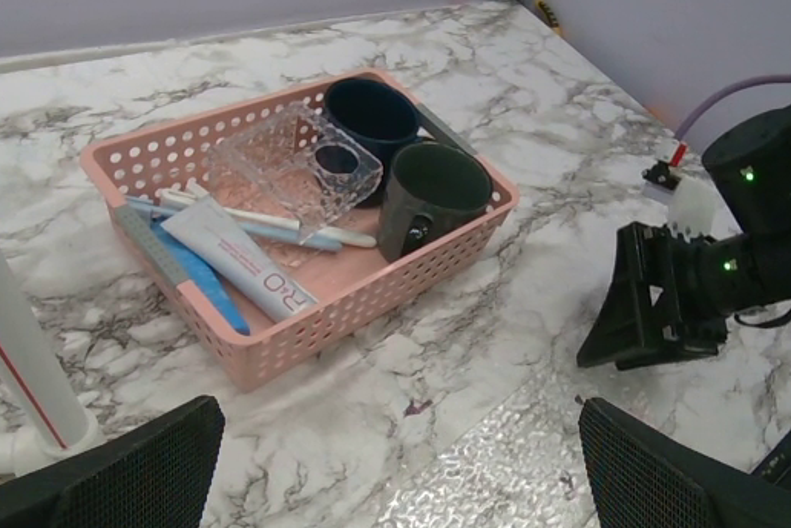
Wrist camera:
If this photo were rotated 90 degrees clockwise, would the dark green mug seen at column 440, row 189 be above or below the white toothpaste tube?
Below
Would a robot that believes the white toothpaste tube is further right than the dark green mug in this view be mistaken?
Yes
